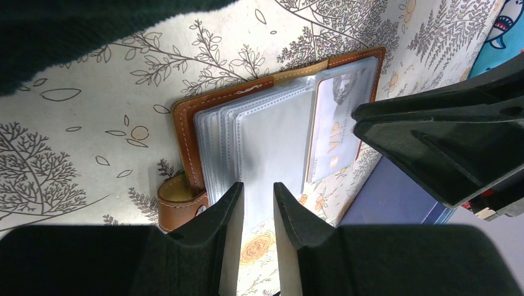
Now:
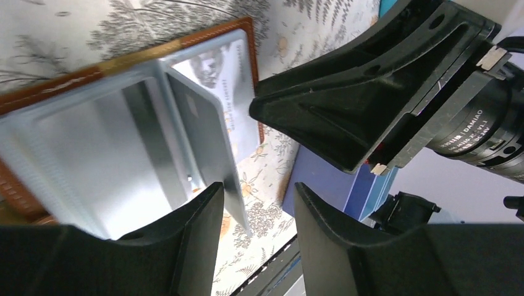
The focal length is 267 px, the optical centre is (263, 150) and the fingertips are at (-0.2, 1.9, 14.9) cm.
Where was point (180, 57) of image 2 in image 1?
[327, 76]
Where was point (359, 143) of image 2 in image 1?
[472, 180]
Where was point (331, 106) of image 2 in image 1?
[446, 138]
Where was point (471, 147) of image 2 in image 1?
out of view
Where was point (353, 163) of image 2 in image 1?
[455, 198]
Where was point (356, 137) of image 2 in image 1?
[470, 173]
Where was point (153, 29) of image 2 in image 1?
[318, 53]
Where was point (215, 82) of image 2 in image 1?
[343, 100]
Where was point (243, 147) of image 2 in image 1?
[341, 161]
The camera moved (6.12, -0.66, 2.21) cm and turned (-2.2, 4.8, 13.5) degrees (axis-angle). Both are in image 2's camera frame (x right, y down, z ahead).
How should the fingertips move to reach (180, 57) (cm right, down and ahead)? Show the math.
Same point in image 1: (327, 76)
Lens distortion: small
Without the rotation = (327, 76) rotated by (2.2, -4.8, -13.5) degrees = (285, 56)
Shift in x = 285 − 180 = 105 px
Pixels from centre = 285 − 263 = 22 px
Depth = (focal length × move right − pixels from centre × move ahead) / shift = (267 × 6.12 − 22 × 2.21) / 105 = (1634.04 − 48.62) / 105 = 1585.42 / 105 = 15.1 cm
Right of the camera = (x − centre x) × depth / focal length = (180 − 263) × 15.1 / 267 = -4.7 cm
Down from the camera = (y − centre y) × depth / focal length = (57 − 150) × 15.1 / 267 = -5.3 cm
Offset = (right, down, depth) − fingertips = (-4.7, -5.3, 15.1) − (-0.2, 1.9, 14.9) = (-4.5, -7.2, 0.2) cm
Between the fingers? no
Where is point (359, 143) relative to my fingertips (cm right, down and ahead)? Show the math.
Same point in image 1: (472, 180)
Lens distortion: small
Without the rotation = (472, 180) rotated by (2.2, -4.8, -13.5) degrees = (438, 124)
Shift in x = 438 − 359 = 79 px
Pixels from centre = 438 − 263 = 175 px
Depth = (focal length × move right − pixels from centre × move ahead) / shift = (267 × 6.12 − 175 × 2.21) / 79 = (1634.04 − 386.75) / 79 = 1247.29 / 79 = 15.8 cm
Right of the camera = (x − centre x) × depth / focal length = (359 − 263) × 15.8 / 267 = 5.7 cm
Down from the camera = (y − centre y) × depth / focal length = (143 − 150) × 15.8 / 267 = -0.4 cm
Offset = (right, down, depth) − fingertips = (5.7, -0.4, 15.8) − (-0.2, 1.9, 14.9) = (5.9, -2.3, 0.9) cm
Between the fingers? no
